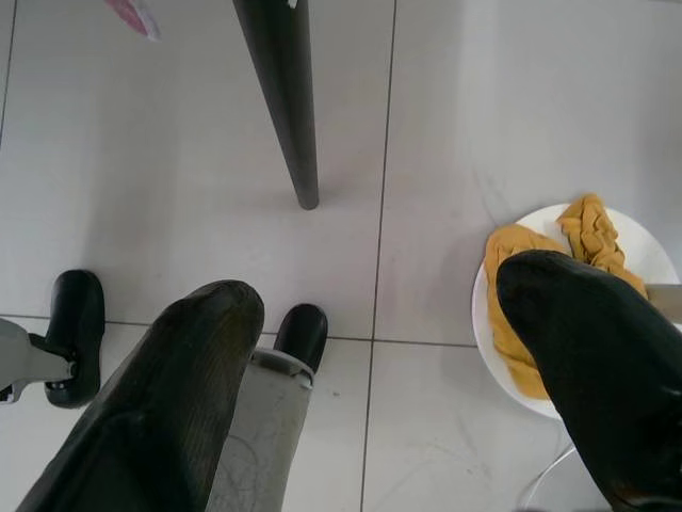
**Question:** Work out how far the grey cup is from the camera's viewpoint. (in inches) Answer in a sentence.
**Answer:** The camera can't see the grey cup from here.

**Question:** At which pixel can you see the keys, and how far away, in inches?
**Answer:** I don't see the keys anywhere in the frame.

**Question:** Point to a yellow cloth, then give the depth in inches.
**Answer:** (512, 241), 23.1 inches

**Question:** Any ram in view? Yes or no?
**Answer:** no

